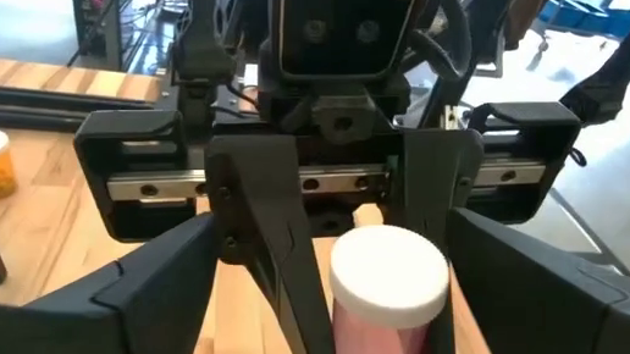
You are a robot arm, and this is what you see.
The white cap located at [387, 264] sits 0.026 meters from the gripper's fingertips.
